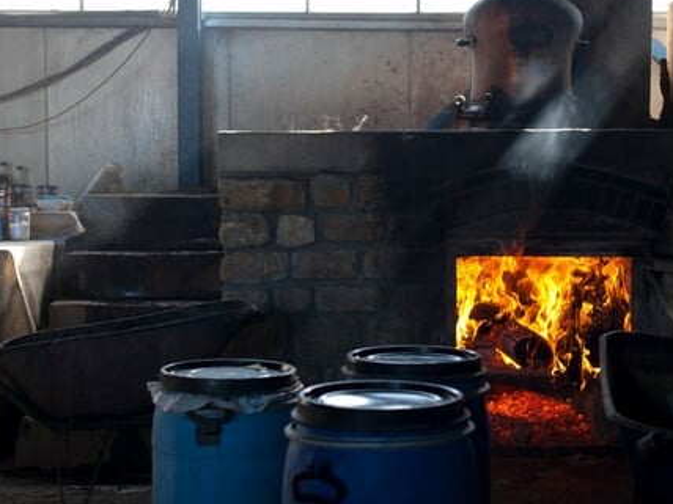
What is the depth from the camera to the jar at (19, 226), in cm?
760.5
